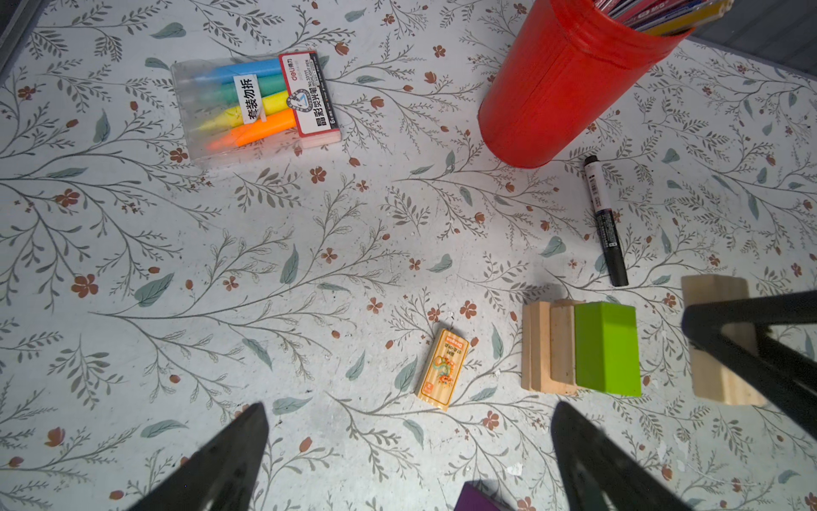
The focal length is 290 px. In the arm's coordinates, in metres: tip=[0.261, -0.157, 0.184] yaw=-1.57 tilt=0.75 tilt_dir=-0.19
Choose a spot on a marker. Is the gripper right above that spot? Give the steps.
Marker: pixel (606, 221)
Spot straight below the gripper: (373, 371)
Gap right in the picture ≈ 0.256 m
Gap up in the picture ≈ 0.143 m
Picture right, in the arm's axes = (cos(yaw), sin(yaw)) = (cos(-1.57), sin(-1.57)) = (0.001, -1.000)
Picture up, in the arm's axes = (-sin(yaw), cos(yaw)) = (1.000, 0.001)
Move = gap right * picture right + gap up * picture up = 0.256 * (0.001, -1.000) + 0.143 * (1.000, 0.001) = (0.143, -0.256) m
Goal = tip + move = (0.261, -0.157) + (0.143, -0.256) = (0.404, -0.413) m
Length of the move = sqrt(0.143^2 + (-0.256)^2) = 0.293 m
Lined up (within 0.02 m)? 0.293 >= 0.02, so no
